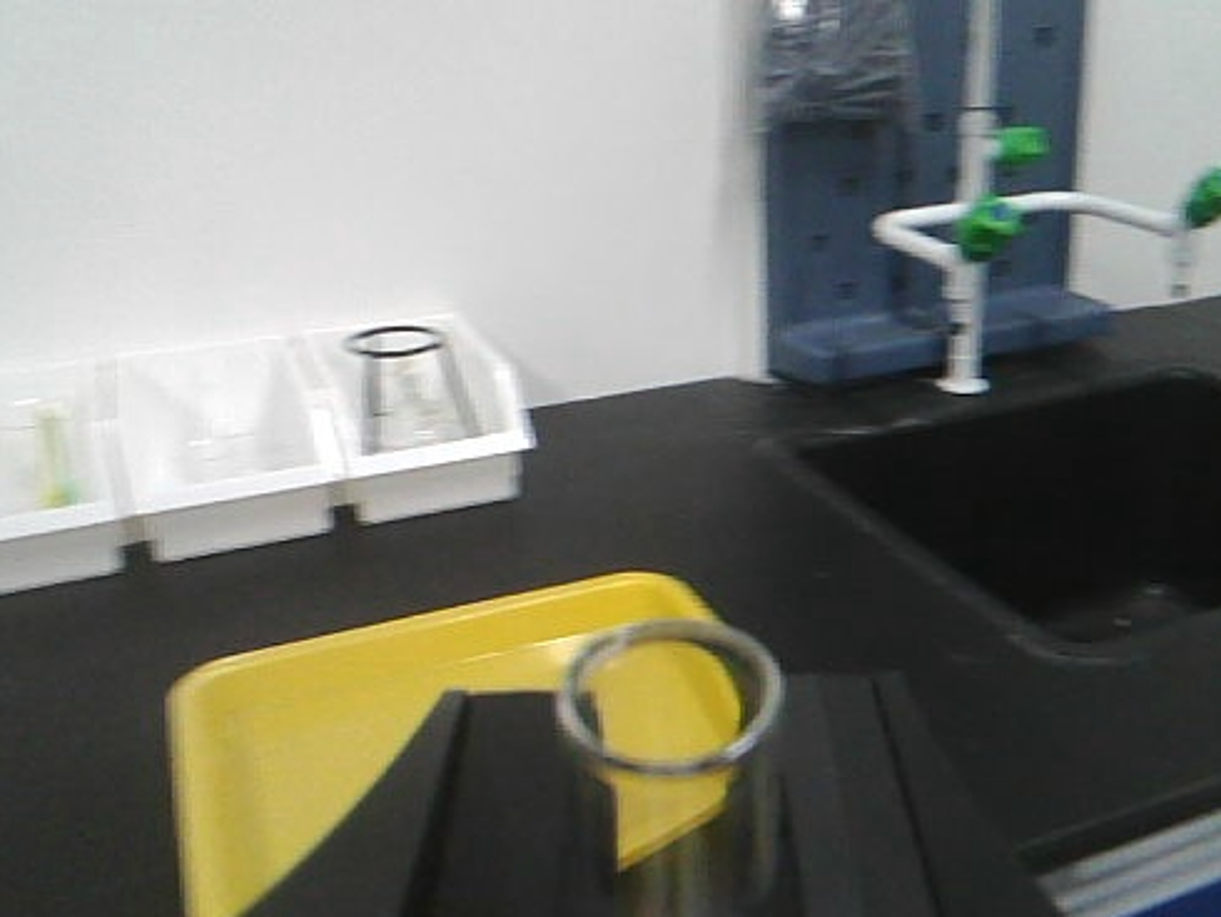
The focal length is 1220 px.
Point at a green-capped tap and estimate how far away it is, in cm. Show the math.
Position in the image: (995, 220)
Edge pixels: (962, 251), (1008, 205)
Size in pixels = sqrt((1008 - 962)^2 + (251 - 205)^2) = 65 px
True size ≈ 5.1 cm
Distance = focal length * true size / size in pixels = 1220 * 5.1 / 65 = 95.7 cm
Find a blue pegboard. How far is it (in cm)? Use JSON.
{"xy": [855, 307], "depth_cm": 134.2}
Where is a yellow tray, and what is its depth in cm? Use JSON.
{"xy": [285, 731], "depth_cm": 74.9}
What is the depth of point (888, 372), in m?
1.284
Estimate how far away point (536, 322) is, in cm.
123.1
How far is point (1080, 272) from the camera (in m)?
1.486
